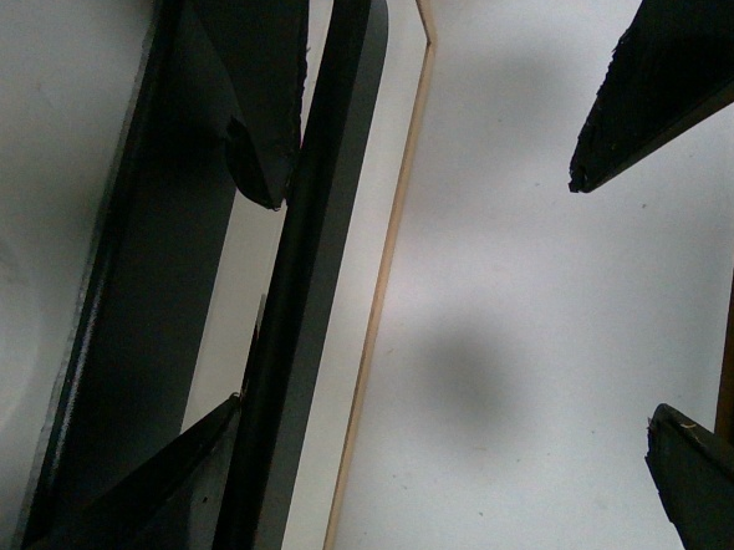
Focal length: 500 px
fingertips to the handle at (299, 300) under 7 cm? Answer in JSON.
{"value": true}
